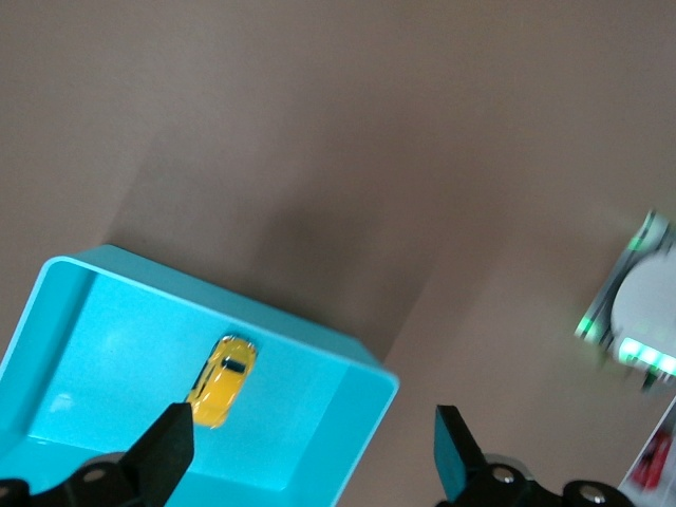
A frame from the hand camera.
Operator: So how far away from us is the spot at (192, 64) in this picture (m)? Answer in a sentence.
Robot: The spot at (192, 64) sits about 0.350 m away.
Operator: Given 0.9 m, is the spot at (373, 149) nearer the camera than that? (Y/N)
Robot: Y
Operator: Report the depth value at the spot at (411, 218). (in m) Answer in a sentence.
Robot: I'd say 0.428 m.
Operator: Which sits closer to the camera, the spot at (378, 463) or the spot at (240, 158), in this frame? Answer in a sentence.
Robot: The spot at (240, 158) is nearer the lens.
